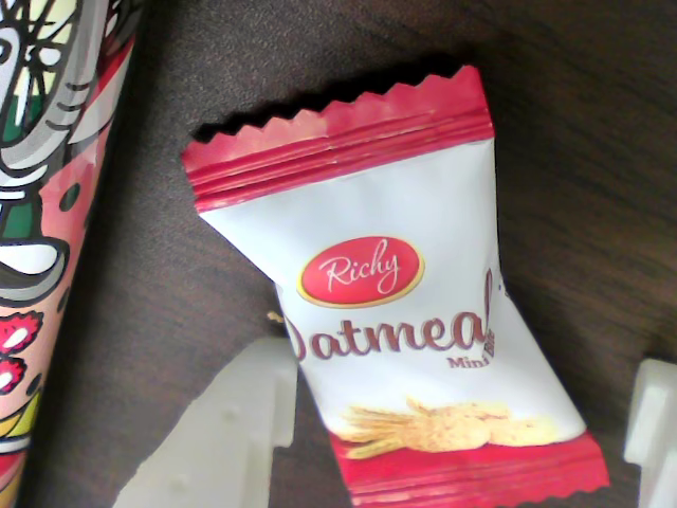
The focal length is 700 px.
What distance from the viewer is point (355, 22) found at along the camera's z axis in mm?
102

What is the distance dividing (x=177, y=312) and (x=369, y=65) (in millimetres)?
60

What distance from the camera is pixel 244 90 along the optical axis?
10.8 centimetres

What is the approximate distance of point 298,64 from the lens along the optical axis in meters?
0.105

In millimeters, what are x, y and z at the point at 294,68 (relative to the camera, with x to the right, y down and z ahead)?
(-10, -28, 106)

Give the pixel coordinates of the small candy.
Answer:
(397, 307)

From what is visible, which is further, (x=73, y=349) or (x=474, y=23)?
(x=73, y=349)

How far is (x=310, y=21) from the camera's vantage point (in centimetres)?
10.2

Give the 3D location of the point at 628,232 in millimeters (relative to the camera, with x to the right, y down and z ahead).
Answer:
(46, -3, 117)

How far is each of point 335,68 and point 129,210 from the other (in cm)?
4.5

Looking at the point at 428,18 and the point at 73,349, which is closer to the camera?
the point at 428,18

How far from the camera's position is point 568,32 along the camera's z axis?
10.1 centimetres

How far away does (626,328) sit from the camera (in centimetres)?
12.6

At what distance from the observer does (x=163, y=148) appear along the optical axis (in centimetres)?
11.4

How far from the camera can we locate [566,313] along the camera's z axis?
0.412 ft

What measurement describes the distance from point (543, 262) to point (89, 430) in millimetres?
104
